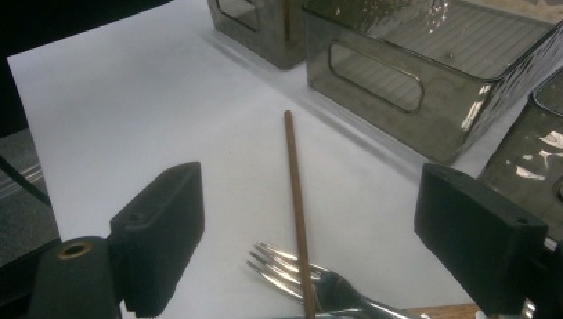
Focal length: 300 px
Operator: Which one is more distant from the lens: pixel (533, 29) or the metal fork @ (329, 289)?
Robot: Pixel (533, 29).
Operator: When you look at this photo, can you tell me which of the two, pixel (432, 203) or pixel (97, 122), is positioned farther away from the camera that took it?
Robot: Pixel (97, 122).
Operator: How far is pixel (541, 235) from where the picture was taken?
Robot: 6.4 cm.
